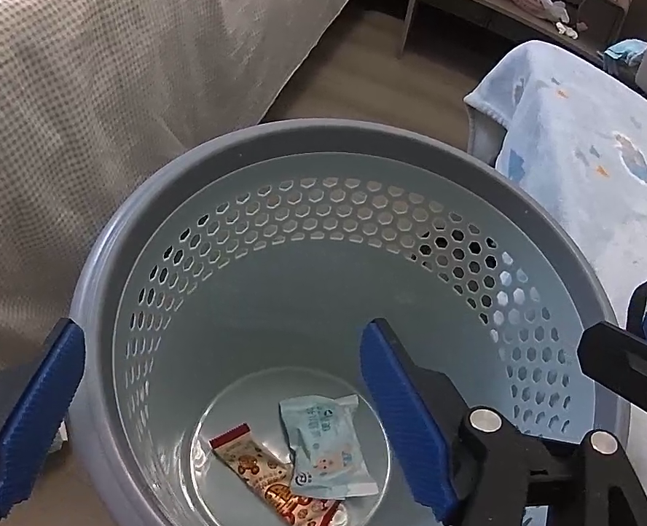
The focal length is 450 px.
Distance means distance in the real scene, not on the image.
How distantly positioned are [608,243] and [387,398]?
0.923 feet

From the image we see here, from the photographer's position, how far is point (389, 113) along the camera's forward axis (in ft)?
3.651

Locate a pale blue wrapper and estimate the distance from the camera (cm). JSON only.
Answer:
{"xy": [326, 446], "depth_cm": 36.2}

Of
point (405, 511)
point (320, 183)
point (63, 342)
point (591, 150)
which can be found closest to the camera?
point (63, 342)

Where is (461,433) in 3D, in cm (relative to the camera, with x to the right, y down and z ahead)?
(2.8, 3.3, 8.1)

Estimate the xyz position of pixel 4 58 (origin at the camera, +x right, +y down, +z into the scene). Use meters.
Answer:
(-0.216, -0.142, 0.229)

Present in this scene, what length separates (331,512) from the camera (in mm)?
342

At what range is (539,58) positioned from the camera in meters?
0.487

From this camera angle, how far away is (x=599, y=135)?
39.7 cm

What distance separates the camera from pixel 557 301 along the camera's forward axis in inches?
9.41

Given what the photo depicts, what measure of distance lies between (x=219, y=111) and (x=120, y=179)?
0.252 m

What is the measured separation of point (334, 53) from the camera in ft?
4.064

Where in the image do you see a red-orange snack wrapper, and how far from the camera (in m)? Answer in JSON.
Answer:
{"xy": [279, 490], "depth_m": 0.343}

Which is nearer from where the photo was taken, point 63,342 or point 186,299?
point 63,342

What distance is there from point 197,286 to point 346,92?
0.985m

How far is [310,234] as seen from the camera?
30.6 centimetres

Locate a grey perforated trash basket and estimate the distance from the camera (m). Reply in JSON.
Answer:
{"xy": [366, 177], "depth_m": 0.278}

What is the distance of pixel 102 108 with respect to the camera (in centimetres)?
35.3

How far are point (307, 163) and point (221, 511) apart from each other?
28.5 cm

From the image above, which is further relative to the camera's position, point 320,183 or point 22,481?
point 320,183
